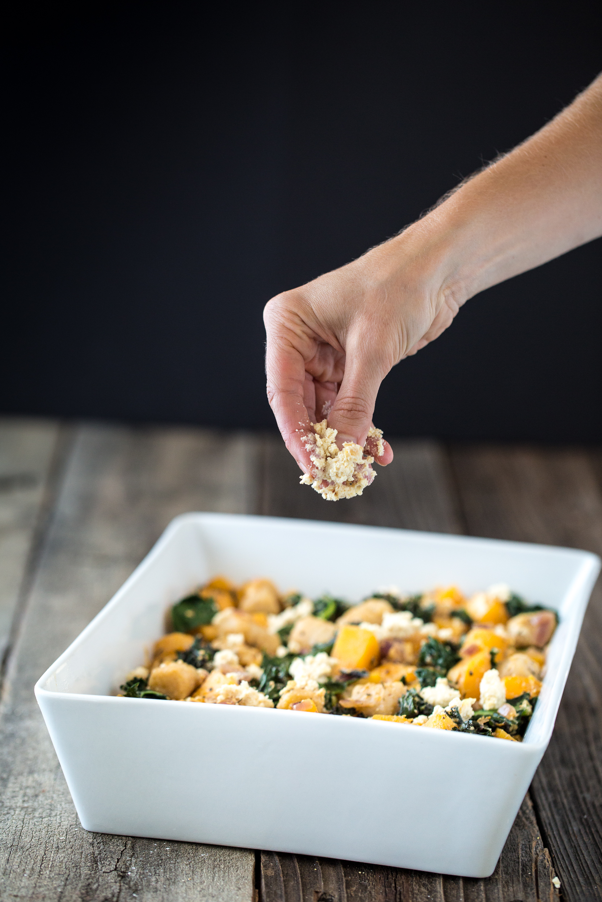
[request] Taking 60 inches as the threshold, is the crumbled goat cheese @ 340,463 beyond it from the camera?
[reply] no
[request] Next: depth of the spot at pixel 540,646 minus depth of the spot at pixel 435,230. In inches, please.
[reply] approximately 4.2 inches
[request] Camera-wise, the spot at pixel 230,720 or the spot at pixel 382,547, which is closer?
[reply] the spot at pixel 230,720
[request] Between the crumbled goat cheese @ 340,463 and the spot at pixel 382,547, what's the distance (inches)?
[reply] approximately 8.5 inches
[request] How far from the spot at pixel 435,230 is the spot at pixel 230,720 (inches)?
[reply] approximately 10.5 inches
